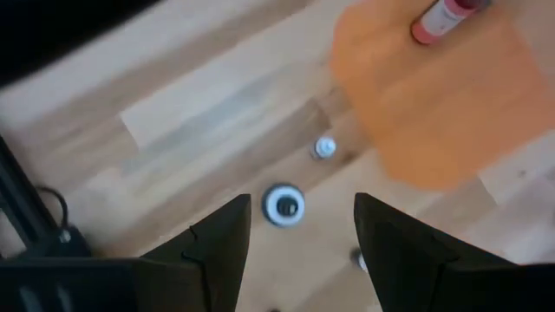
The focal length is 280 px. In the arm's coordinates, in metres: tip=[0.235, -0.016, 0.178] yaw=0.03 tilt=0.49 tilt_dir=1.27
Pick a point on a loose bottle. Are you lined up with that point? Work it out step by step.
Loose bottle: at (284, 205)
Where the gripper would land: (272, 199)
Offset right in the picture ≈ 0.008 m
Offset up in the picture ≈ -0.004 m
Picture right, in the arm's axes = (cos(yaw), sin(yaw)) = (cos(0.03), sin(0.03)) = (1.000, 0.030)
Picture up, in the arm's axes = (-sin(yaw), cos(yaw)) = (-0.030, 1.000)
Move = offset right × picture right + offset up × picture up = 0.008 × (1.000, 0.030) + (-0.004) × (-0.030, 1.000) = (0.008, -0.004) m
Target = tip + move = (0.235, -0.016) + (0.008, -0.004) = (0.243, -0.020) m
Length of the move = √(0.008² + (-0.004)²) = 0.009 m
Lined up (within 0.02 m)? 0.009 < 0.02, so yes
